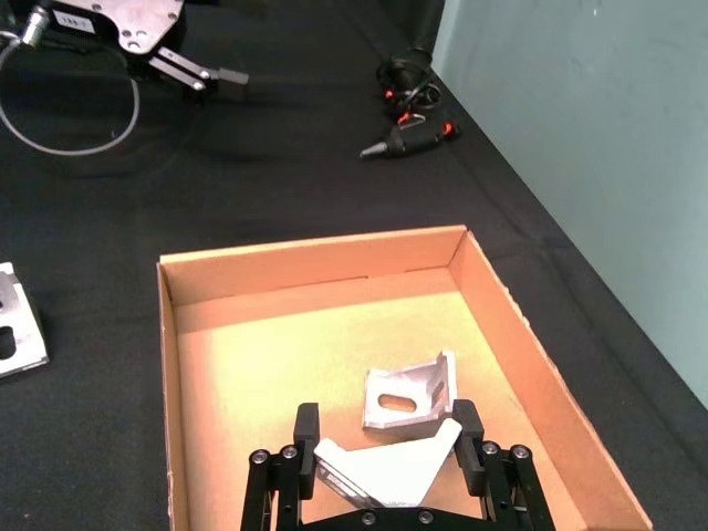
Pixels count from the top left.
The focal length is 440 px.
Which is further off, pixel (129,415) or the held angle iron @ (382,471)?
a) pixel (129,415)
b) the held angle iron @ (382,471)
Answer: a
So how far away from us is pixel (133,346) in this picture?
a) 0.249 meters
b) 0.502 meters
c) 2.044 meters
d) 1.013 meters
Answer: a
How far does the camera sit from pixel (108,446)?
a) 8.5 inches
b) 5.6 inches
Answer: a
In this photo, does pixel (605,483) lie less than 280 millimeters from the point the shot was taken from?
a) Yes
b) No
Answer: a
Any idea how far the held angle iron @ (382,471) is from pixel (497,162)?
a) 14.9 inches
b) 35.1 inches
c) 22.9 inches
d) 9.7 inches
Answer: a
